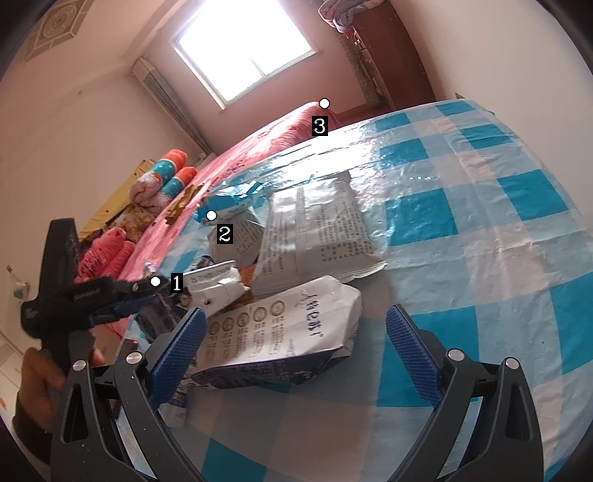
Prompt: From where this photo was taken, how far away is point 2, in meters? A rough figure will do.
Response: About 0.26 metres

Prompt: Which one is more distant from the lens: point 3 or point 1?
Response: Point 3

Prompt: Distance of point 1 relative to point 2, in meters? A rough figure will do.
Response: About 0.11 metres

